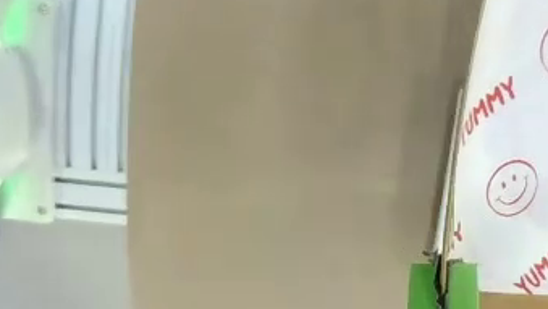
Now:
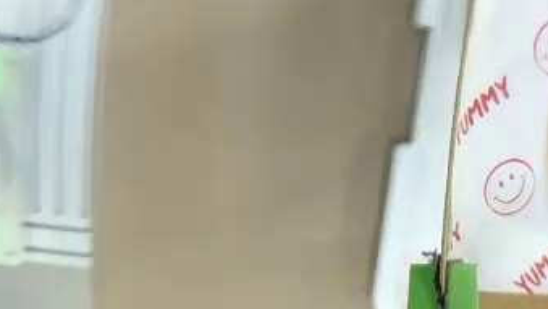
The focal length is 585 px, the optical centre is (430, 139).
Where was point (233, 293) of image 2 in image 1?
[277, 249]
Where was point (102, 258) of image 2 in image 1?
[135, 210]
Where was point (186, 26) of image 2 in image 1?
out of view
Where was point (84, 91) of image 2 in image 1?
[119, 38]
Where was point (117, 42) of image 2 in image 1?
out of view
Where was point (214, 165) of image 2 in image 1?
[258, 109]
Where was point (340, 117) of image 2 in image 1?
[396, 58]
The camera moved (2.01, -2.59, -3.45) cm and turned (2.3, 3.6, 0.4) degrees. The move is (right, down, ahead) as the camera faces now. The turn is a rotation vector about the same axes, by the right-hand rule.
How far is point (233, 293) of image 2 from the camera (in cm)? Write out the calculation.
Same point in image 1: (277, 249)
Lens distortion: too large to triangulate
Estimated depth ≈ 49.1 cm
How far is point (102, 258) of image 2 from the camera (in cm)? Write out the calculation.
Same point in image 1: (135, 210)
Lens distortion: too large to triangulate
Estimated depth ≈ 44.5 cm
